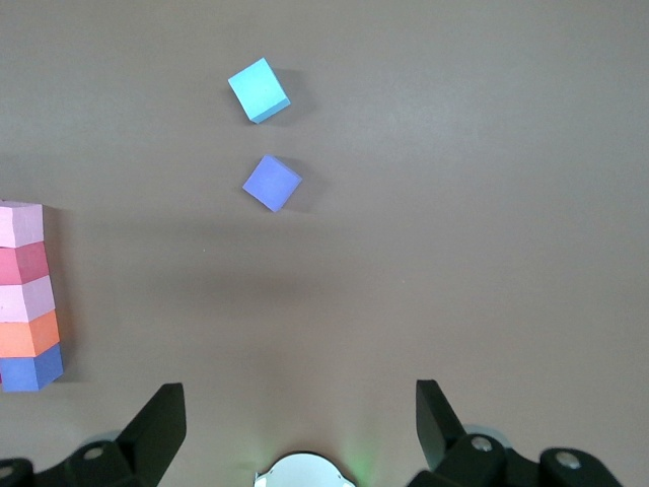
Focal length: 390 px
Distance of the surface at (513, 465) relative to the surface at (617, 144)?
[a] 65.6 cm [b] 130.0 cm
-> a
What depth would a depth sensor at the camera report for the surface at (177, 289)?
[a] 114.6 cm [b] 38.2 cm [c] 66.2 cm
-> c
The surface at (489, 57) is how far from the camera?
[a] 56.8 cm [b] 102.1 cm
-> a
